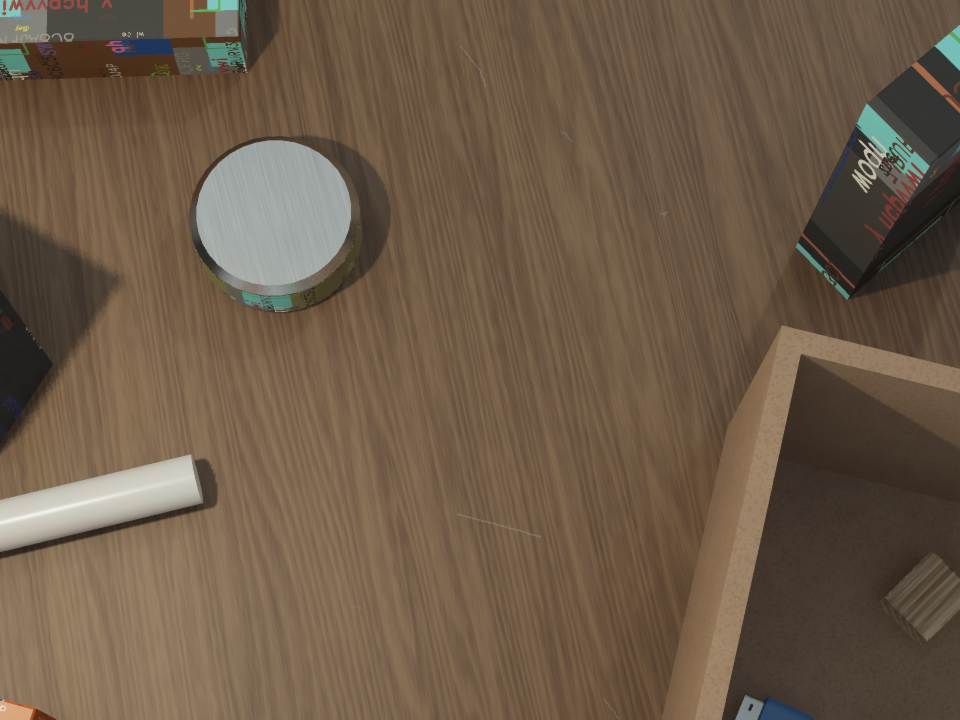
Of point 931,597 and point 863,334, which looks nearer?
point 931,597

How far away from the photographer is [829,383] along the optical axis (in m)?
0.84

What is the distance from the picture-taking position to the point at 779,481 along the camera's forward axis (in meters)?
0.97

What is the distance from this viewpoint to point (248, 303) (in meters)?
0.98

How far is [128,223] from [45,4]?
4.63 inches

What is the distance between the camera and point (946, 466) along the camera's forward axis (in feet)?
2.98

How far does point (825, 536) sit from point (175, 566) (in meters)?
0.32

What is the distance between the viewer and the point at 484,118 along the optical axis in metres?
1.02

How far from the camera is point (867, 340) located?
99.0cm

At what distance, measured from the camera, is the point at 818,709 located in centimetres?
93.4

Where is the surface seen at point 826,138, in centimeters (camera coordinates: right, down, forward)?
(18.2, -11.6, 102.1)

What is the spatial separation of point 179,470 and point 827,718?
33.3cm

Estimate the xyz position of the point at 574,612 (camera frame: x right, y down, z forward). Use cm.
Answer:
(4.6, 12.3, 94.9)

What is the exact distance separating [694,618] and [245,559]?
22.4 cm

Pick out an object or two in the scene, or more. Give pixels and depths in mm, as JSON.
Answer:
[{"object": "block", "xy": [924, 598], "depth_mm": 931}]

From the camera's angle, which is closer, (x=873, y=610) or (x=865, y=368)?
(x=865, y=368)

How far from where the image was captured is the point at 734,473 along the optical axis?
86.7cm

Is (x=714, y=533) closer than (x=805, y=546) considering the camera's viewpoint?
Yes
